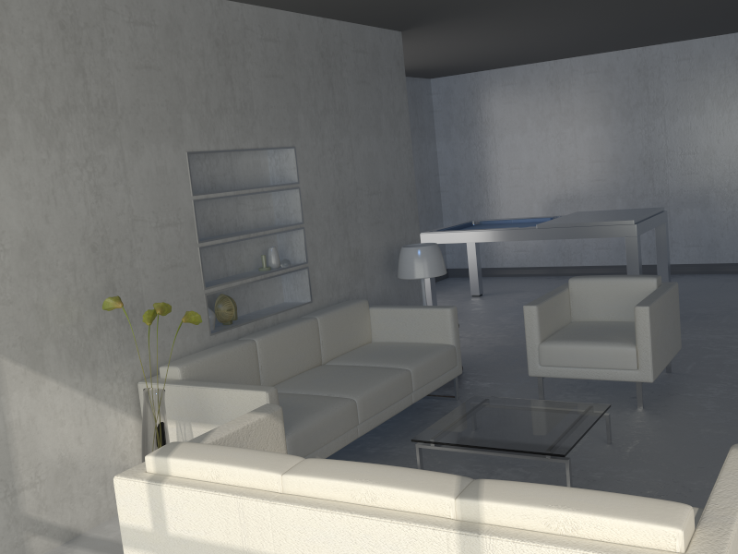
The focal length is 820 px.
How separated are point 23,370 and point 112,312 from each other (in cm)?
51

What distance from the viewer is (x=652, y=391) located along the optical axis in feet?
16.1

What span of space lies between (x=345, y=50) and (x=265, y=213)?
4.31 ft

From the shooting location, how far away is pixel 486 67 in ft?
30.8

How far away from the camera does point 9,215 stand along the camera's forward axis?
3469 millimetres

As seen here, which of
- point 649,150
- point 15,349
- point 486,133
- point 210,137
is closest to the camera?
point 15,349

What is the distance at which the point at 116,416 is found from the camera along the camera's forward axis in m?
3.92

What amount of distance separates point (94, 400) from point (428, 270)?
8.21 ft

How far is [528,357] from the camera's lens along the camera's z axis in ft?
16.1

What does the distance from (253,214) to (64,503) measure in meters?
2.07

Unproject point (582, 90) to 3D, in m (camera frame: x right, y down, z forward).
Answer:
(2.42, -2.11, 9.12)

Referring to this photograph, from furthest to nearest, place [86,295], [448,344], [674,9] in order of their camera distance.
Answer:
[674,9] → [448,344] → [86,295]

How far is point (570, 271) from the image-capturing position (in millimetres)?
9552

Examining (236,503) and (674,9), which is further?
(674,9)

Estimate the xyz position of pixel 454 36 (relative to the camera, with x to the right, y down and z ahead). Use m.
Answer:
(0.71, -1.99, 6.72)

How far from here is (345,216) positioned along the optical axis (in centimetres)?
556

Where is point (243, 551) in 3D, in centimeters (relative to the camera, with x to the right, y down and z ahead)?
(-37, 81, 246)

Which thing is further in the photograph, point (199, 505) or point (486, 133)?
point (486, 133)

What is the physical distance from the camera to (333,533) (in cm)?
226

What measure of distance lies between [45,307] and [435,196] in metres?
7.03

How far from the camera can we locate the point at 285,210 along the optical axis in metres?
5.21

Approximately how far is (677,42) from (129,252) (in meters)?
6.74
